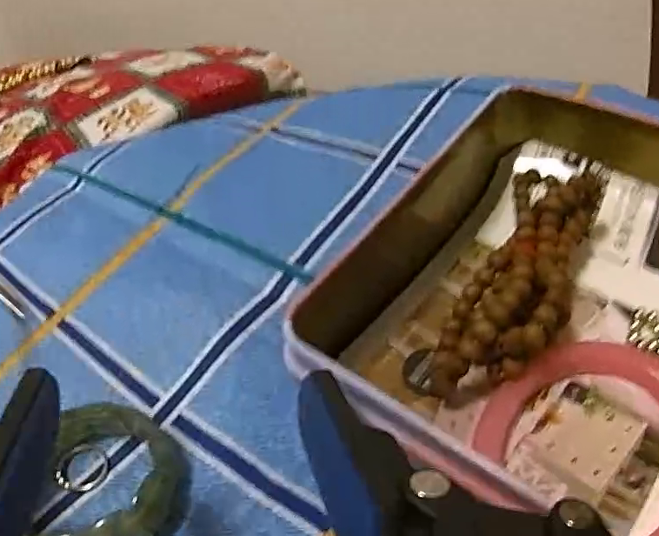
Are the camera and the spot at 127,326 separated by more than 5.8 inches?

Yep.

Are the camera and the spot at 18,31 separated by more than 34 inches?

Yep.

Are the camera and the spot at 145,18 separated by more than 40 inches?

Yep.

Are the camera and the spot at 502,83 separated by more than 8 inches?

Yep.

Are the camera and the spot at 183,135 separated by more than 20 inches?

Nope.

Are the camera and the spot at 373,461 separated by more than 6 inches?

Nope.

